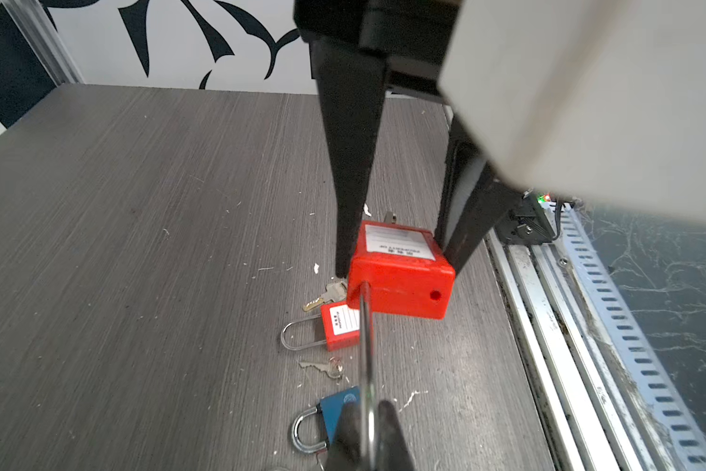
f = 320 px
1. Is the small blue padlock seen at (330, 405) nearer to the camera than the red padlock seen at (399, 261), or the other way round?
the red padlock
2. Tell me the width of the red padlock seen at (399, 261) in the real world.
3.8cm
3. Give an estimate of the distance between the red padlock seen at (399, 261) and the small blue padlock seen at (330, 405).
19.8cm
